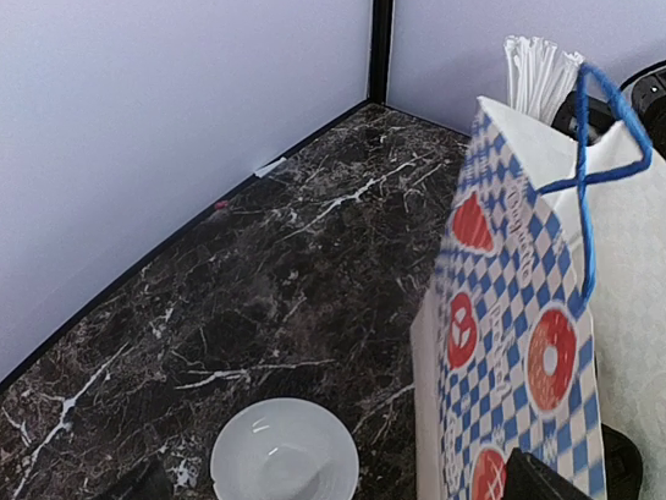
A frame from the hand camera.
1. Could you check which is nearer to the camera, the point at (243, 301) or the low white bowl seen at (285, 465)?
The low white bowl seen at (285, 465)
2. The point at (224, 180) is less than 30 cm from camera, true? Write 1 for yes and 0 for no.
0
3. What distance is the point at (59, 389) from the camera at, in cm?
Around 38.8 cm
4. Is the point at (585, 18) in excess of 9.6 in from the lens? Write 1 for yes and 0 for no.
1
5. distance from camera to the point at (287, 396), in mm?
Around 399 mm
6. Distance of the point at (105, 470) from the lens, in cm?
Around 33.3 cm
